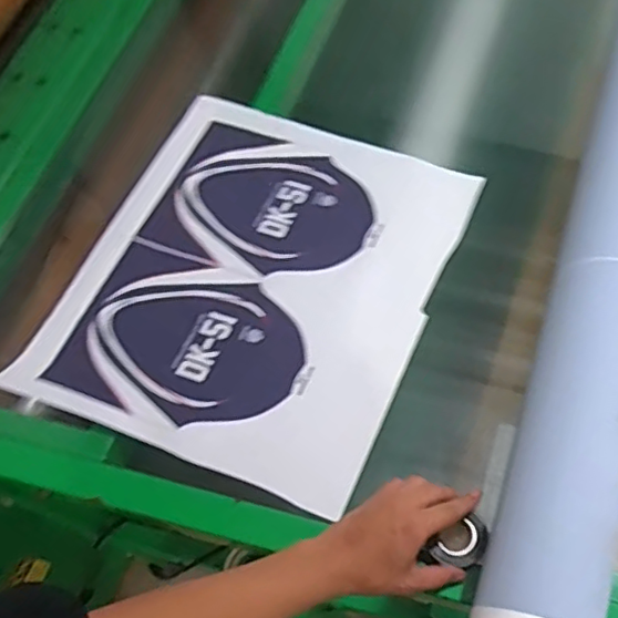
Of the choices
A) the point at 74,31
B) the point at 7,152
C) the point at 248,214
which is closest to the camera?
the point at 248,214

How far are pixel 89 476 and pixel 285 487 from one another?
0.195m

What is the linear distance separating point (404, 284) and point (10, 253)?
547mm

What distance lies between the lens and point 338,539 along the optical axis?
550mm

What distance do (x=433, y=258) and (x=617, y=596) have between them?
1.367 feet

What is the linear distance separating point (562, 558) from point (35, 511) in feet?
2.614

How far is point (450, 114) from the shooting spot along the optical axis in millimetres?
1274

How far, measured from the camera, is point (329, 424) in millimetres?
681

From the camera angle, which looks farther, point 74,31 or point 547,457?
point 74,31

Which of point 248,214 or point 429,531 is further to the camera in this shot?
point 248,214

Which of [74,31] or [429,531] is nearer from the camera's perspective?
[429,531]

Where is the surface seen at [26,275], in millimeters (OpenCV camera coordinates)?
(-371, -33, 1001)

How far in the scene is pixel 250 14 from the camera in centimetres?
132.9

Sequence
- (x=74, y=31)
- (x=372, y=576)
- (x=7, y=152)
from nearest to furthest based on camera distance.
(x=372, y=576) → (x=7, y=152) → (x=74, y=31)

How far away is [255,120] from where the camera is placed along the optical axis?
3.033ft

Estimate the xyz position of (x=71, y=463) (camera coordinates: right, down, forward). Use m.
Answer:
(-0.234, 0.164, 0.704)

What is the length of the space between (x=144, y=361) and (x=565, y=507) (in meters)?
0.475

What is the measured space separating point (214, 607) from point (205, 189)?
0.548m

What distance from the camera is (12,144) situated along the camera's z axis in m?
0.977

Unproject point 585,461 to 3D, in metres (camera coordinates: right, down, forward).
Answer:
(0.251, 0.137, 0.542)

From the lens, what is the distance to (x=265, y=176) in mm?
868

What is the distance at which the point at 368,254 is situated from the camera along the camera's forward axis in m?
0.787

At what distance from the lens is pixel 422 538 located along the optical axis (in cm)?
52.4
